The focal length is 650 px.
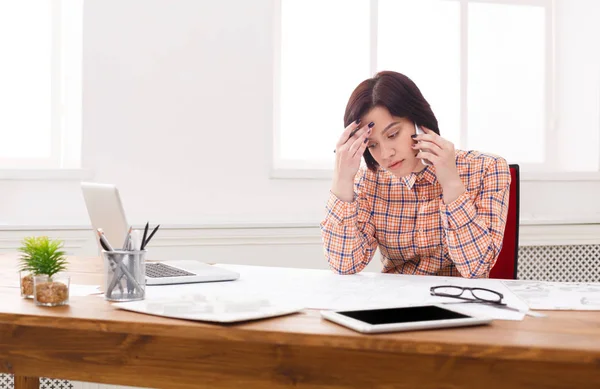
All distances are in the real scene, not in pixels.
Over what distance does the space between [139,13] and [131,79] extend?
0.26 meters

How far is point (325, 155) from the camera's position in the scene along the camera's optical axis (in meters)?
3.04

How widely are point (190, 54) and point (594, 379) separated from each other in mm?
2151

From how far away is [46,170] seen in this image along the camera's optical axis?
2.58m

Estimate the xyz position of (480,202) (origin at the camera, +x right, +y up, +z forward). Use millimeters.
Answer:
(474, -21, 1719)

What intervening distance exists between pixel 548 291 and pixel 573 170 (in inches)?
79.4

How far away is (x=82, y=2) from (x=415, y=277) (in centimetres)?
183

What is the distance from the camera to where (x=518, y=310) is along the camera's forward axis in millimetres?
1134

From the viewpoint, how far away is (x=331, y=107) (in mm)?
3053

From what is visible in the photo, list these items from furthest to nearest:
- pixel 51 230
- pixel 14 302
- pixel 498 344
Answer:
pixel 51 230, pixel 14 302, pixel 498 344

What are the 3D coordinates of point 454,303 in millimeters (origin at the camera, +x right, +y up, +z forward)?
(283, -200, 1198)

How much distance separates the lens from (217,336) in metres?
0.97

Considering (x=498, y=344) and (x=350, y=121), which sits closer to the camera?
(x=498, y=344)

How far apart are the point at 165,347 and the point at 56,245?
32 centimetres

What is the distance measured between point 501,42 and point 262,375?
8.78 feet

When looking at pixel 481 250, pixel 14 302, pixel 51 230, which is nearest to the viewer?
pixel 14 302

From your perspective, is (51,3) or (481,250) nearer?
(481,250)

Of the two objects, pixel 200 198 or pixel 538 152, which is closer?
pixel 200 198

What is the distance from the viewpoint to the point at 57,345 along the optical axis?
3.46 ft

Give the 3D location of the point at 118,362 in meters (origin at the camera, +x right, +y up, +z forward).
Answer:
(-0.28, -0.26, 1.03)

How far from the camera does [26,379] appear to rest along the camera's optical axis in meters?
1.56

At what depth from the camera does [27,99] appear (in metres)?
2.77

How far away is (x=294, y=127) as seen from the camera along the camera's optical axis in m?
3.01
